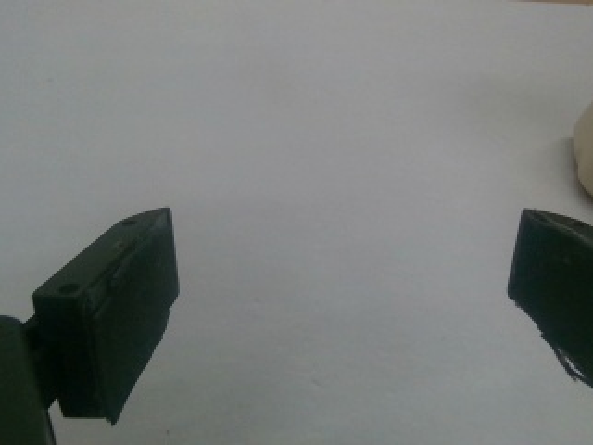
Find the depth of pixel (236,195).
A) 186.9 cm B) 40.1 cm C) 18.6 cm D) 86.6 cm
C
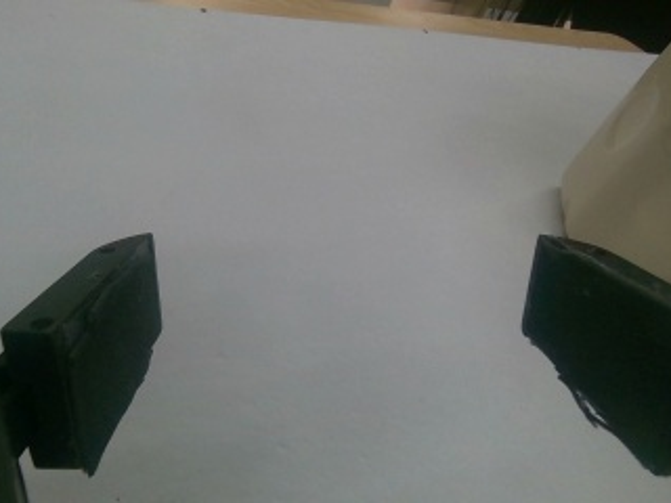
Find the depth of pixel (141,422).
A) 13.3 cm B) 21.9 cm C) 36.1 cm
A
